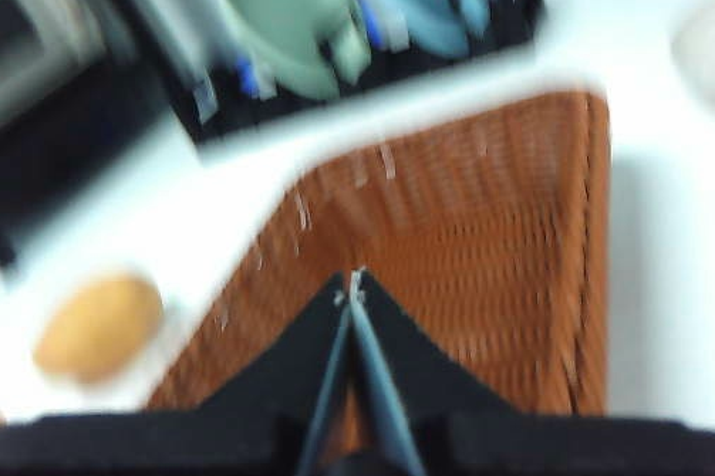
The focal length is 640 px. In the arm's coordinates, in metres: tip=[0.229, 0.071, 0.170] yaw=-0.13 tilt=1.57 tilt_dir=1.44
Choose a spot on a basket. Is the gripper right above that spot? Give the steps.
Basket: at (476, 216)
Where the gripper would land: below the picture
Gap right in the picture: about 0.029 m
Gap up in the picture: about 0.246 m
Picture right, in the arm's axes = (cos(yaw), sin(yaw)) = (cos(-0.13), sin(-0.13)) = (0.992, -0.130)
Picture up, in the arm's axes = (-sin(yaw), cos(yaw)) = (0.130, 0.992)
Move = gap right * picture right + gap up * picture up = 0.029 * (0.992, -0.130) + 0.246 * (0.130, 0.992) = (0.061, 0.240) m
Goal = tip + move = (0.229, 0.071) + (0.061, 0.240) = (0.290, 0.311) m
Distance to move = sqrt(0.061^2 + 0.240^2) = 0.248 m
Lined up (within 0.02 m)? 0.248 >= 0.02, so no
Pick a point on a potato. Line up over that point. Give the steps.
Potato: at (101, 327)
Where the gripper would land: below the picture
Gap right in the picture: about -0.214 m
Gap up in the picture: about 0.237 m
Picture right, in the arm's axes = (cos(yaw), sin(yaw)) = (cos(-0.13), sin(-0.13)) = (0.992, -0.130)
Picture up, in the arm's axes = (-sin(yaw), cos(yaw)) = (0.130, 0.992)
Move = gap right * picture right + gap up * picture up = -0.214 * (0.992, -0.130) + 0.237 * (0.130, 0.992) = (-0.181, 0.263) m
Goal = tip + move = (0.229, 0.071) + (-0.181, 0.263) = (0.048, 0.334) m
Distance to move = sqrt((-0.181)^2 + 0.263^2) = 0.319 m
Already lined up (within 0.02 m)? 0.319 >= 0.02, so no
